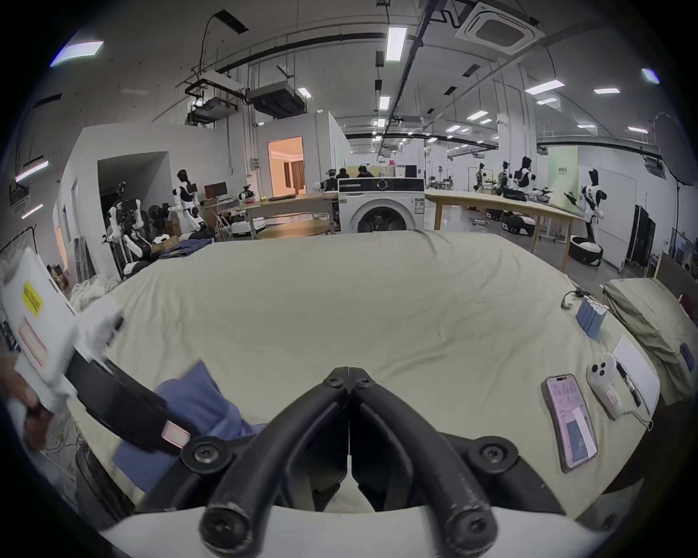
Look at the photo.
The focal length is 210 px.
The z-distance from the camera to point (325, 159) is 543 centimetres.
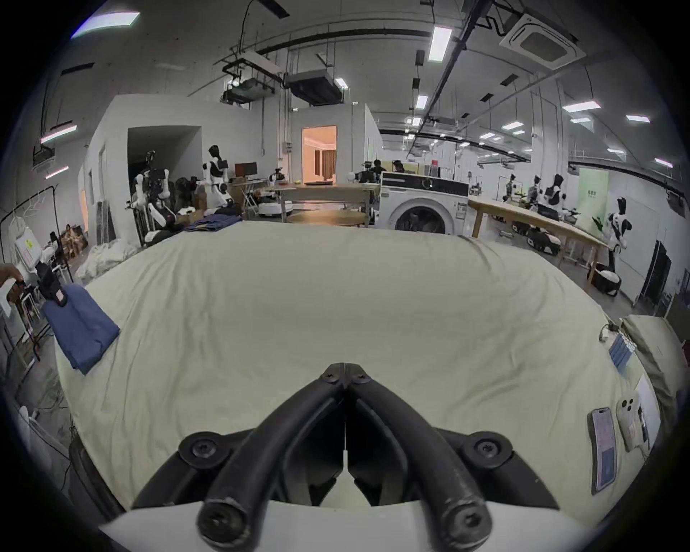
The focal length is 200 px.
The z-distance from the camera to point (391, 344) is 30 centimetres.
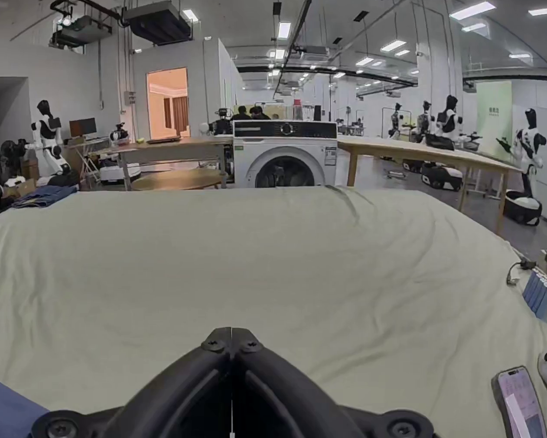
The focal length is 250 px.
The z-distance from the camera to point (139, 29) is 367 centimetres.
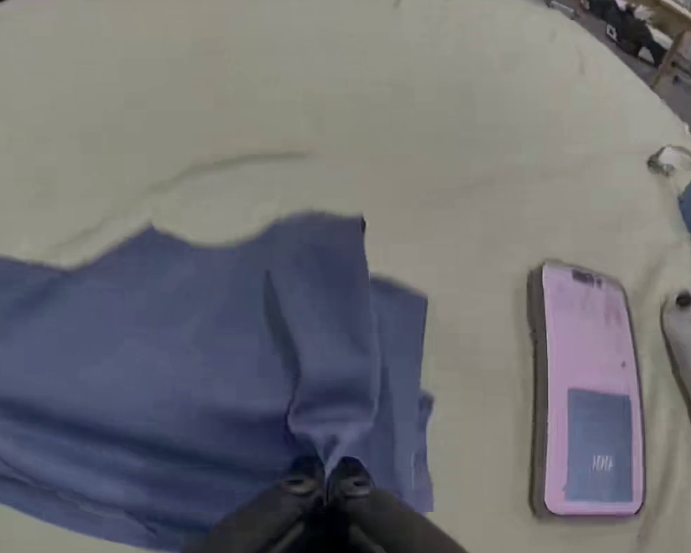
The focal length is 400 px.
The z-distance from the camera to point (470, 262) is 25 centimetres.
